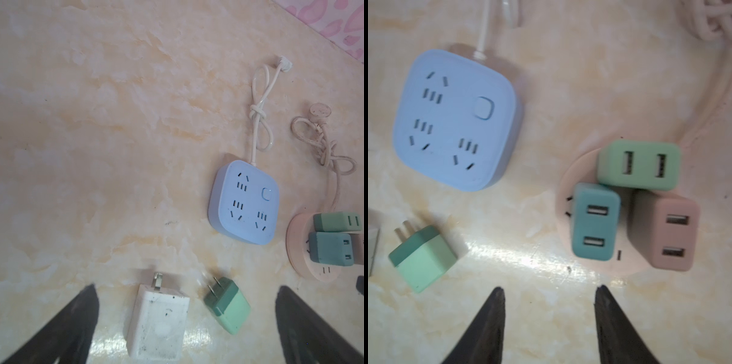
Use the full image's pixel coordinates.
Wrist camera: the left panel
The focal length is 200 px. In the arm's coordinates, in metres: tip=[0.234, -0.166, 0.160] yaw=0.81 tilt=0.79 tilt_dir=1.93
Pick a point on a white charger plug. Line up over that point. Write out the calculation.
White charger plug: at (158, 321)
Spot straight below the gripper: (126, 260)
Offset right in the image ≈ 0.030 m
Offset up in the image ≈ -0.053 m
Image right, in the arm's axes = (cos(yaw), sin(yaw)) = (cos(0.81), sin(0.81)) = (0.689, 0.724)
Image up, in the arm's axes = (-sin(yaw), cos(yaw)) = (-0.724, 0.689)
Move = offset right × image right + offset up × image up = 0.030 × (0.689, 0.724) + (-0.053) × (-0.724, 0.689) = (0.059, -0.015) m
Target = tip + move = (0.234, -0.166) + (0.059, -0.015) = (0.293, -0.181) m
Length of the move = √(0.059² + (-0.015)²) = 0.061 m
Lined up to begin with (within 0.02 m)? 0.061 ≥ 0.02, so no
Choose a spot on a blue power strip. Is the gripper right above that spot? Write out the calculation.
Blue power strip: at (243, 202)
Spot straight below the gripper: (126, 260)
Offset right in the image ≈ 0.144 m
Offset up in the image ≈ 0.066 m
Image right, in the arm's axes = (cos(yaw), sin(yaw)) = (cos(0.81), sin(0.81)) = (0.689, 0.724)
Image up, in the arm's axes = (-sin(yaw), cos(yaw)) = (-0.724, 0.689)
Move = offset right × image right + offset up × image up = 0.144 × (0.689, 0.724) + 0.066 × (-0.724, 0.689) = (0.051, 0.150) m
Target = tip + move = (0.234, -0.166) + (0.051, 0.150) = (0.285, -0.016) m
Length of the move = √(0.051² + 0.150²) = 0.158 m
Lined up (within 0.02 m)? 0.158 ≥ 0.02, so no
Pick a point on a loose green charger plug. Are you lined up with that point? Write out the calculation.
Loose green charger plug: at (227, 310)
Spot straight below the gripper: (126, 260)
Offset right in the image ≈ 0.117 m
Offset up in the image ≈ -0.056 m
Image right, in the arm's axes = (cos(yaw), sin(yaw)) = (cos(0.81), sin(0.81)) = (0.689, 0.724)
Image up, in the arm's axes = (-sin(yaw), cos(yaw)) = (-0.724, 0.689)
Move = offset right × image right + offset up × image up = 0.117 × (0.689, 0.724) + (-0.056) × (-0.724, 0.689) = (0.121, 0.046) m
Target = tip + move = (0.234, -0.166) + (0.121, 0.046) = (0.355, -0.120) m
Length of the move = √(0.121² + 0.046²) = 0.129 m
Lined up (within 0.02 m)? 0.129 ≥ 0.02, so no
